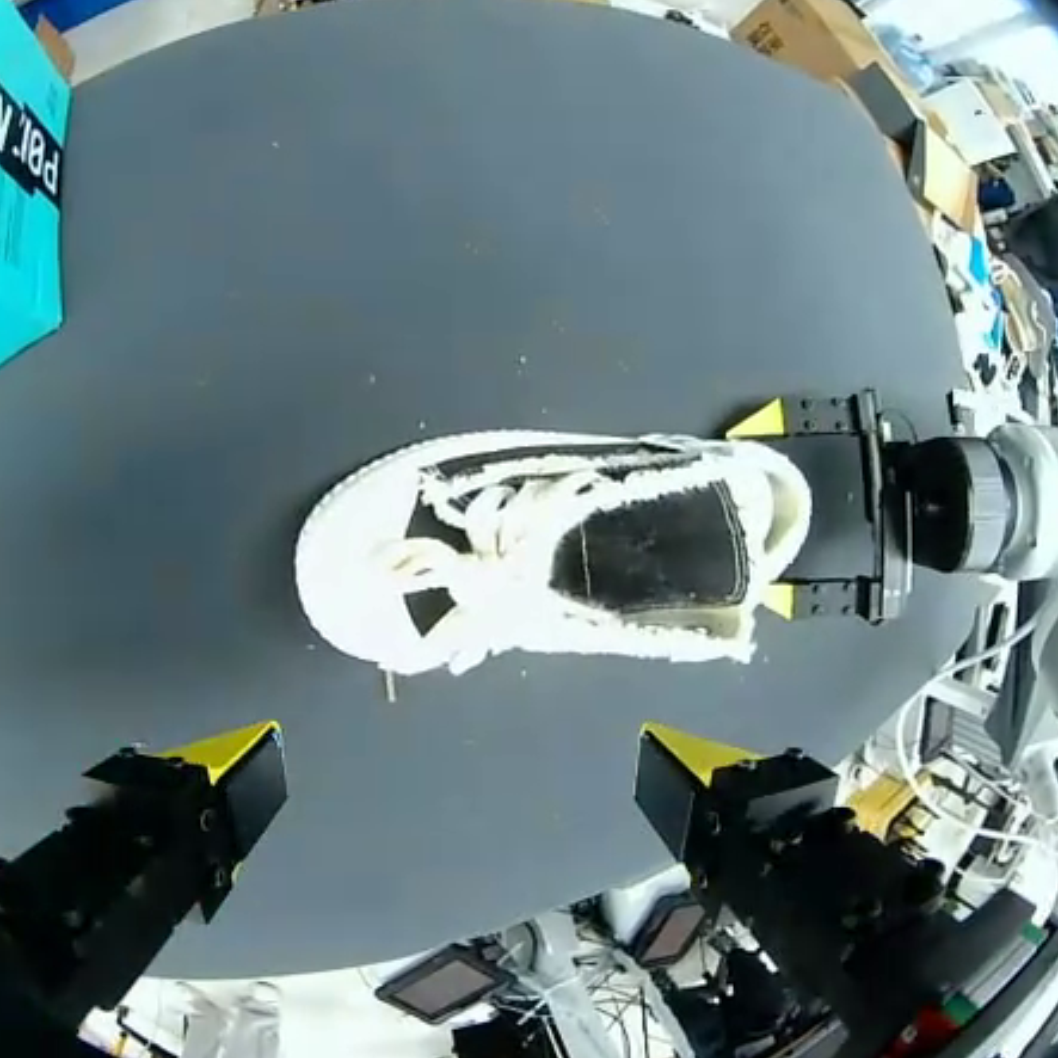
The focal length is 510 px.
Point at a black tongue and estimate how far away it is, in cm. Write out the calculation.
Pixel: (667, 552)
Endpoints: (633, 504), (661, 611)
Size in the image = sqrt((661 - 633)**2 + (611 - 504)**2) = 111 px
Physical size ~ 3.9 cm
Distance from the camera = focal length * physical size / size in the image = 510 * 3.9 / 111 = 17.9 cm
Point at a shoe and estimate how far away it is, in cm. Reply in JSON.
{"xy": [471, 548], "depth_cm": 18.9}
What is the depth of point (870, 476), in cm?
21.6
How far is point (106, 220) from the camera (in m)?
0.187
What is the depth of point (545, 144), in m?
0.226
